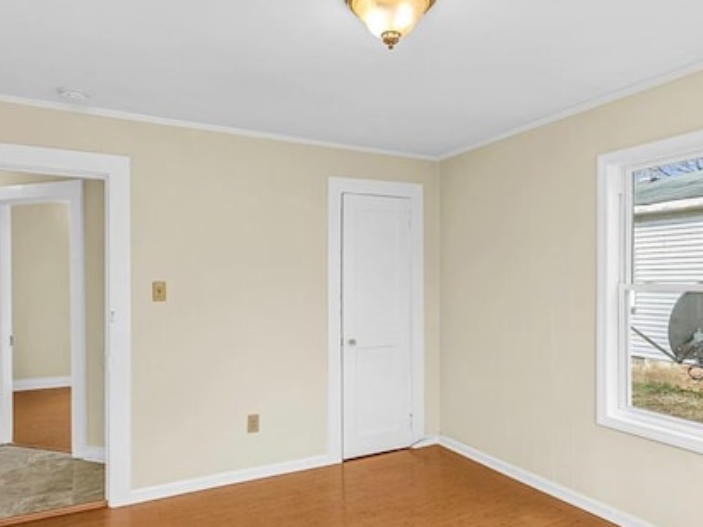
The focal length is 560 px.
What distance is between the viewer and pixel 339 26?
2.38 m

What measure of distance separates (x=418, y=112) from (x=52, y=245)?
5.79 metres

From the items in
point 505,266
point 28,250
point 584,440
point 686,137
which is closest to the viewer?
point 686,137

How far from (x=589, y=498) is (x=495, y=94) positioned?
2.46m

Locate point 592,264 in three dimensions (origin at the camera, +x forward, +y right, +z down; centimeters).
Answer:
(331, 145, 1)

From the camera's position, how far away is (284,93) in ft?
10.5

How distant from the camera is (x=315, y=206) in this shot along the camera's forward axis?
4.26 meters

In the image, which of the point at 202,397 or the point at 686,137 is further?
the point at 202,397

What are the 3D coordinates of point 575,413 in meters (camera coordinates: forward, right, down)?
(3.40, 1.40, 0.93)

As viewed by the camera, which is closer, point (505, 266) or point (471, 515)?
point (471, 515)

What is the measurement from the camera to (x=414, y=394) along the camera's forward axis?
4.68 m

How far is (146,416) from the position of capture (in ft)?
11.9

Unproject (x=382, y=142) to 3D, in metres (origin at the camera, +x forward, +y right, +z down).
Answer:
(4.30, 0.24, -0.92)

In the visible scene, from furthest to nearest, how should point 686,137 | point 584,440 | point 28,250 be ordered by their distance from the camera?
point 28,250 > point 584,440 > point 686,137

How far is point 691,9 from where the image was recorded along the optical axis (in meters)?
2.21

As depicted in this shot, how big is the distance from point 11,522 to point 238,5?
10.3 ft

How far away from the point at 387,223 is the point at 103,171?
6.92ft

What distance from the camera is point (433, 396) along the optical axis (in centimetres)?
477

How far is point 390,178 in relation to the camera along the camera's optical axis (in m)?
4.59

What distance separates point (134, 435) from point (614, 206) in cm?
328

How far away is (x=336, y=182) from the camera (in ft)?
14.3

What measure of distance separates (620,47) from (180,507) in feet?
11.6
